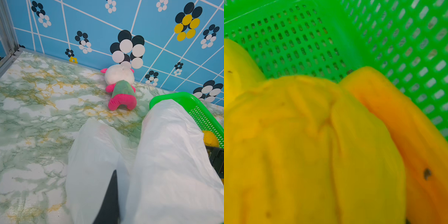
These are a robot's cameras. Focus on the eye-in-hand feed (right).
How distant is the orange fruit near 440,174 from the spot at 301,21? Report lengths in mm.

roughly 154 millimetres

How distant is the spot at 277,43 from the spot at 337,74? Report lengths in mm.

roughly 62 millimetres

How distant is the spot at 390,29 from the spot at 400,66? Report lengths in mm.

roughly 25 millimetres

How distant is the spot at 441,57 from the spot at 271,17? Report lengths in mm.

roughly 148 millimetres

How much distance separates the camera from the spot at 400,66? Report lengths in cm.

roughly 15 centimetres

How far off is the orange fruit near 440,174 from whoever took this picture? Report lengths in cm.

roughly 11 centimetres

